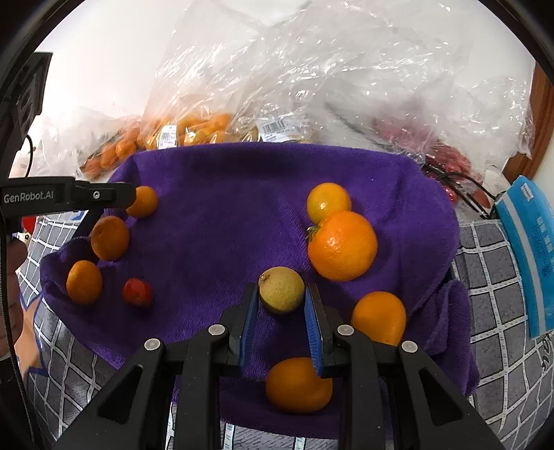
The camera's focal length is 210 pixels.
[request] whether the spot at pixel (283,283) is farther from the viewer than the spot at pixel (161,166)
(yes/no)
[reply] No.
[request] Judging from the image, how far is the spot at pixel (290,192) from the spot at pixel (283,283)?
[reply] 0.097 m.
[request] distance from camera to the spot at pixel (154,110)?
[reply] 0.241 m.
